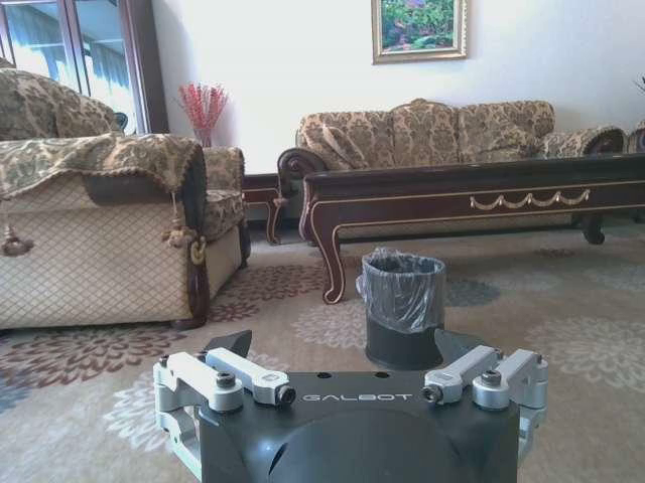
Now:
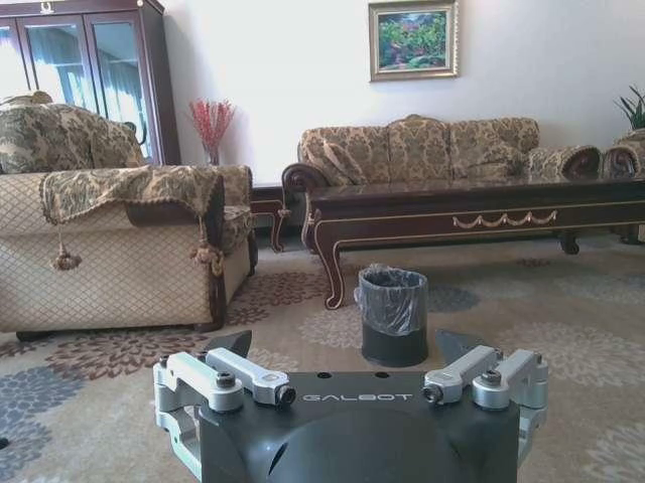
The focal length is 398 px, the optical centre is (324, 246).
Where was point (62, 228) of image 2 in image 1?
[11, 207]
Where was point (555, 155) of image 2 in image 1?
[575, 138]
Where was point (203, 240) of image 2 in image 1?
[177, 221]
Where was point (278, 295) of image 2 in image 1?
[271, 289]
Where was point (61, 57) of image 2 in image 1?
[41, 37]
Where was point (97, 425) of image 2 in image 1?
[31, 447]
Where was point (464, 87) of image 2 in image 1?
[473, 69]
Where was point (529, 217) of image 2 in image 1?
[558, 197]
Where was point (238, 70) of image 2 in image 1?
[232, 53]
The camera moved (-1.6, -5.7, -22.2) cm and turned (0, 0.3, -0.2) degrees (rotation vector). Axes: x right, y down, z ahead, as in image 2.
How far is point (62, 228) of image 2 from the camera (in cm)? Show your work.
Same point in image 1: (11, 207)
Lens distortion: small
With the camera's turn undone = (11, 207) rotated by (0, -0.3, 0.2) degrees = (8, 206)
Shift in x = 8 - 62 = -54 px
Pixels from centre = 8 - 324 = -316 px
Depth = (focal length * move right - pixels from centre * move ahead) / shift = (398 * (-1.6) - (-316) * (-22.2)) / (-54) = (-636.8 - 7015.2) / (-54) = -7652 / (-54) = 141.7 cm
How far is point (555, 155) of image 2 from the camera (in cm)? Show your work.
Same point in image 1: (575, 138)
Lens distortion: small
With the camera's turn undone = (575, 138) rotated by (0, -0.3, 0.2) degrees = (572, 139)
Shift in x = 572 - 555 = 17 px
Pixels from centre = 572 - 324 = 248 px
Depth = (focal length * move right - pixels from centre * move ahead) / shift = (398 * (-1.6) - 248 * (-22.2)) / 17 = (-636.8 - (-5505.6)) / 17 = 4868.8 / 17 = 286.4 cm
